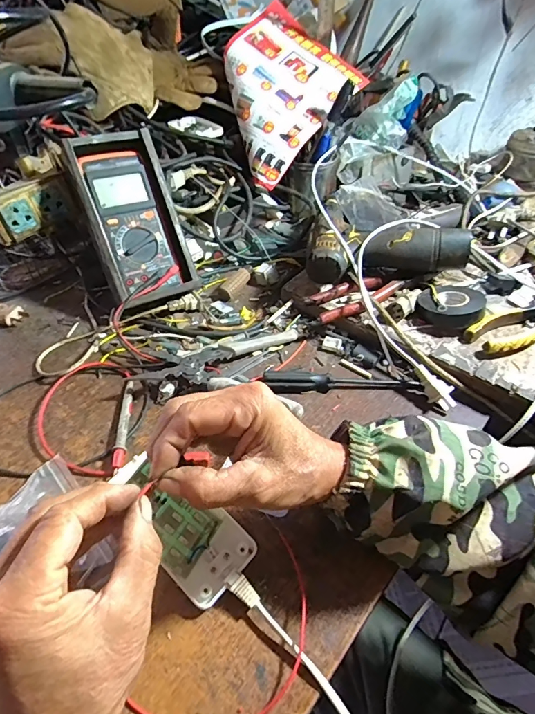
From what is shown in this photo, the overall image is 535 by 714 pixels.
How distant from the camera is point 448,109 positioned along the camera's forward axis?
0.841 meters

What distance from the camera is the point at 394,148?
72.9cm

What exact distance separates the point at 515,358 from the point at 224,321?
0.340 meters

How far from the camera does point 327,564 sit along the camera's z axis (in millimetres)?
332

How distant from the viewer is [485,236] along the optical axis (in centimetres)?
65.2

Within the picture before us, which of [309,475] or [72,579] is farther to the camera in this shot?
[72,579]

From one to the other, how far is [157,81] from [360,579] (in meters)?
0.812

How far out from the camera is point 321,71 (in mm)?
712

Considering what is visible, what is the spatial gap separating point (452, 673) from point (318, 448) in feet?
1.428

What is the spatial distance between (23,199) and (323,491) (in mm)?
485

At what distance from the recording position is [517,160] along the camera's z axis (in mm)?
785

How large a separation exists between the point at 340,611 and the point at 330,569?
1.22 inches

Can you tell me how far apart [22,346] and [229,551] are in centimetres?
36.3

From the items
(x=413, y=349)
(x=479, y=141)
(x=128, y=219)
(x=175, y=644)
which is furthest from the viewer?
(x=479, y=141)

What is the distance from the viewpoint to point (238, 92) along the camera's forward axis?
677 millimetres

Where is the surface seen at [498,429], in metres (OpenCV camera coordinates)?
(0.244, 0.077, 0.437)

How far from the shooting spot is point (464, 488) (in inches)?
11.21

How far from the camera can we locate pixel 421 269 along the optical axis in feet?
1.709

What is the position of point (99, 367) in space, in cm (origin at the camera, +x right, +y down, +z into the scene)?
(-19.4, 1.2, 47.5)

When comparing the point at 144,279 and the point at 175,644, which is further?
the point at 144,279

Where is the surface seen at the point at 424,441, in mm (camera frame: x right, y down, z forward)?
(112, 60, 295)

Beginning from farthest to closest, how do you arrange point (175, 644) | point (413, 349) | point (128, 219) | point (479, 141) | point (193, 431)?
point (479, 141) > point (128, 219) > point (413, 349) > point (175, 644) > point (193, 431)

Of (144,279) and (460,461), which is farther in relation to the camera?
(144,279)
